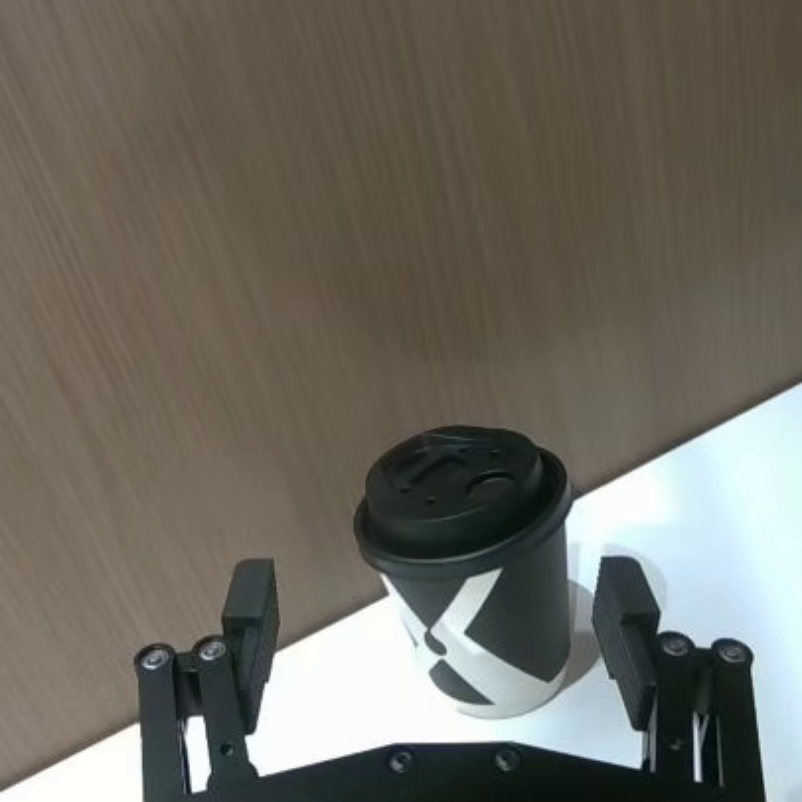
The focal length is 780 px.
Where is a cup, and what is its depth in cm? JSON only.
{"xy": [461, 514], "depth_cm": 28.6}
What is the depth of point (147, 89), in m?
0.314
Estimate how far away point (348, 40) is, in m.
0.341
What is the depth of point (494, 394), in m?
0.428
